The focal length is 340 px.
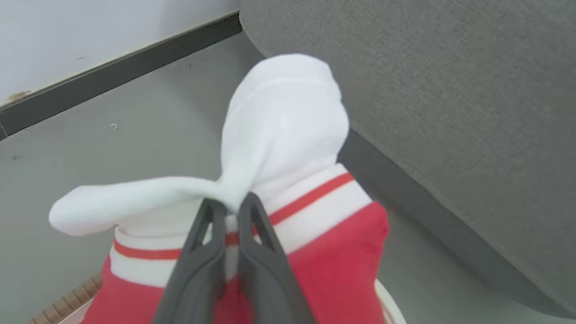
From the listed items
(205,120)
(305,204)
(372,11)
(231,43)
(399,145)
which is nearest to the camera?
(305,204)

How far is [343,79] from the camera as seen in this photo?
369 mm

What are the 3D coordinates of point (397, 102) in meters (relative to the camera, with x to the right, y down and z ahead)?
(0.105, -0.058, 0.345)

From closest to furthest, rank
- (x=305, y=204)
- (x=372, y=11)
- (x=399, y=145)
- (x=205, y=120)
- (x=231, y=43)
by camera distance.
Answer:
(x=305, y=204) → (x=372, y=11) → (x=399, y=145) → (x=205, y=120) → (x=231, y=43)

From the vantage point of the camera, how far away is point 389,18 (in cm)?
30.8

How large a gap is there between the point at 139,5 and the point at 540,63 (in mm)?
418

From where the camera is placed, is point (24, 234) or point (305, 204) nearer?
point (305, 204)

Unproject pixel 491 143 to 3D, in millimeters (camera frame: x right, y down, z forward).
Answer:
(173, -16, 314)

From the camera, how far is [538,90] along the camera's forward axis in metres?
0.274

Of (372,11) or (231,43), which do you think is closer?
(372,11)

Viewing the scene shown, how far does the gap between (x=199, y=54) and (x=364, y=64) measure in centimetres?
31.9

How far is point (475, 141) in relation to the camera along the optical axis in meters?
0.320

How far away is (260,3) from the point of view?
0.390m

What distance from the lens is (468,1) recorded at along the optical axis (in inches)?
10.72

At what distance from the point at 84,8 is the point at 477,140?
0.425 m

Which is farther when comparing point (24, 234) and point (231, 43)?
point (231, 43)

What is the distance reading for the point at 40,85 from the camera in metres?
0.367

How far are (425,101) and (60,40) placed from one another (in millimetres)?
396

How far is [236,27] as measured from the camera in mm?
598

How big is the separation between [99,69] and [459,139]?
17.05 inches

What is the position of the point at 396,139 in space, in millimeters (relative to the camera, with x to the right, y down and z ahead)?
(112, -24, 371)

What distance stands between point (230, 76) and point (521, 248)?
43.5cm

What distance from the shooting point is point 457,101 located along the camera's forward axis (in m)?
0.311
